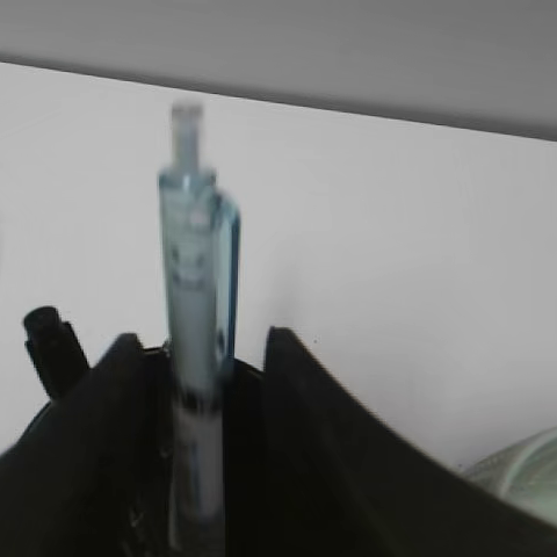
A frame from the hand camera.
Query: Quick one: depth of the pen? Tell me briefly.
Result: Looks like 4.1 inches.
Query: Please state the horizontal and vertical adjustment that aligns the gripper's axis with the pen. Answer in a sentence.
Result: It needs 0.0 inches to the right and 0.7 inches up.
